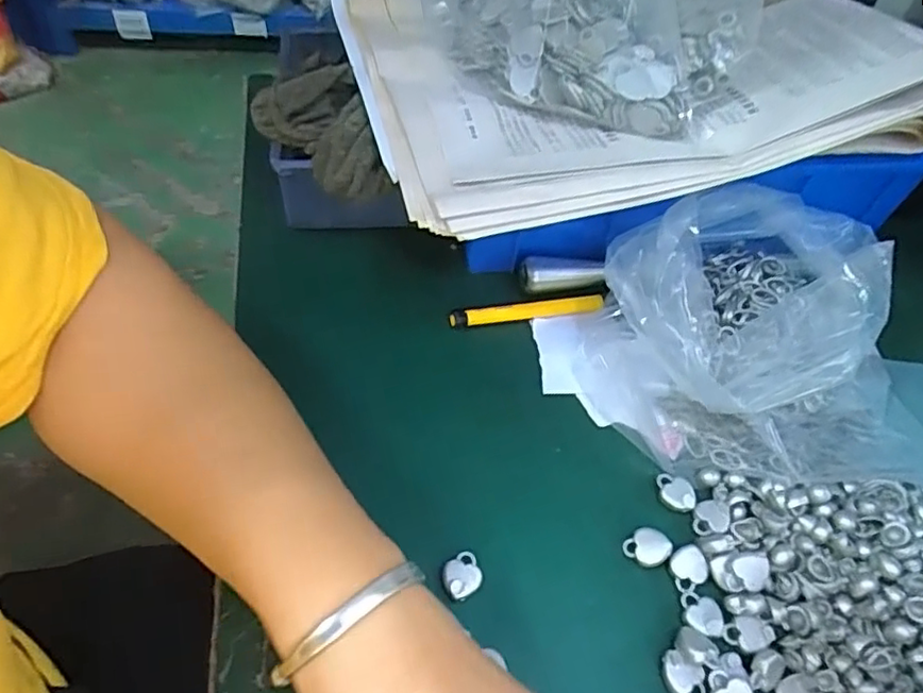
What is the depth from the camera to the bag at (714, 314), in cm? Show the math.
Edge pixels: (574, 373), (886, 373)
Actual span parallel to the image plane ≈ 16.0 cm
Span in pixels = 886 - 574 = 312 px
Focal length ≈ 650 px
Depth = focal length · actual span / span in pixels = 650 · 16.0 / 312 = 33.3 cm
